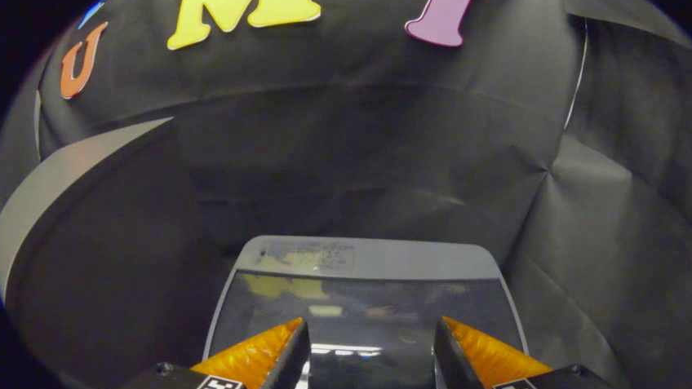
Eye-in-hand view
camera to the grey top-loading washing machine at pixel (x=372, y=259) distance pls
Measure in inches. Number only. Answer: 11.2
Now determine: the point at (x=387, y=303) or the point at (x=231, y=170), which is farther from the camera? Answer: point at (x=231, y=170)
Compute the depth of the point at (x=244, y=107) in camera coordinates. Measure in inches. Number only. Answer: 21.9
